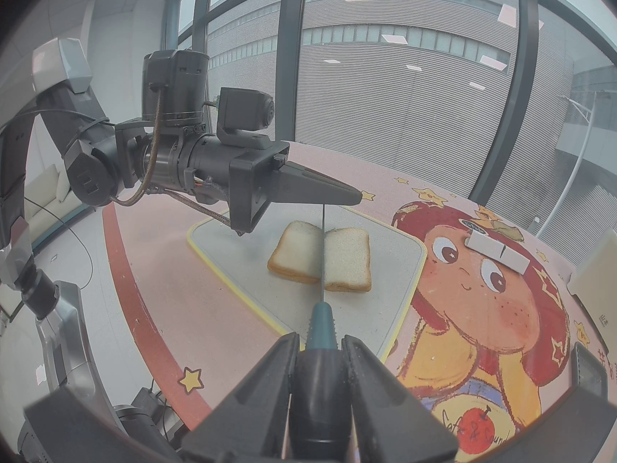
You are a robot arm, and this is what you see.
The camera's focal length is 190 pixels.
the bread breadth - 4.6 centimetres.
